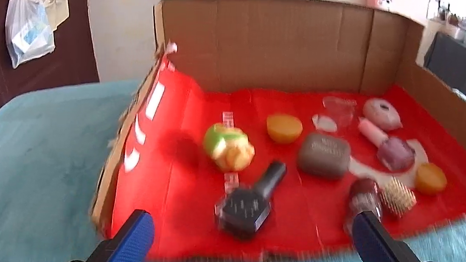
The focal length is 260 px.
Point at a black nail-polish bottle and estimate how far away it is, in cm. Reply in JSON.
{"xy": [250, 201], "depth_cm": 18.8}
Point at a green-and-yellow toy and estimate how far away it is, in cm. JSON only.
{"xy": [228, 146], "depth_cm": 22.2}
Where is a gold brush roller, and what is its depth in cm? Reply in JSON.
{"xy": [398, 198], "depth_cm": 19.2}
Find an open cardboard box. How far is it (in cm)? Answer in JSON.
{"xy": [288, 40], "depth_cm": 32.4}
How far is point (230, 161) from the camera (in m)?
0.224
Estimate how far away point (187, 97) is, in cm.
30.1
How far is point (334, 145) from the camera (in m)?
0.244
